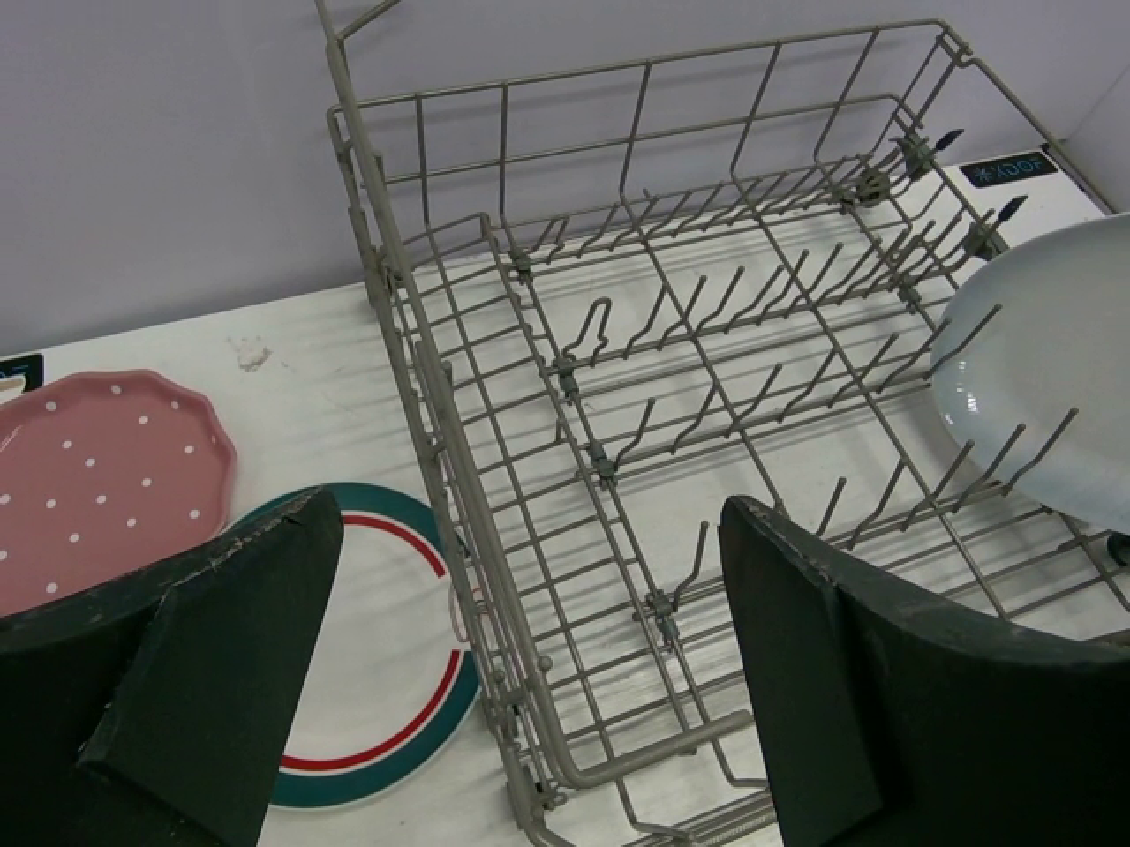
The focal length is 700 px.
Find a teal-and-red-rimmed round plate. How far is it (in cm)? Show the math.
Position in the image: (391, 689)
Edges: (366, 796), (416, 499)
Size in pixels = √((416 - 366)² + (796 - 499)²) = 301 px
Real size ≈ 18.6 cm
Depth = focal length × real size / size in pixels = 700 × 18.6 / 301 = 43.3 cm
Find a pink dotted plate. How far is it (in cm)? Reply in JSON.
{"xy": [115, 459], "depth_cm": 48.2}
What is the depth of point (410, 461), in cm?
50.7
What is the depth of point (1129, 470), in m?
0.431
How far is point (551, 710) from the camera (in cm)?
24.6
